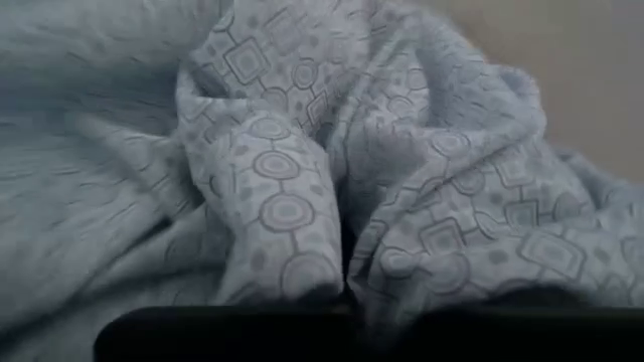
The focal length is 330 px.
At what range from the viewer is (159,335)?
0.116 feet

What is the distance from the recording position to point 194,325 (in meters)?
0.035

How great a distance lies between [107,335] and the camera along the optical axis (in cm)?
3.5
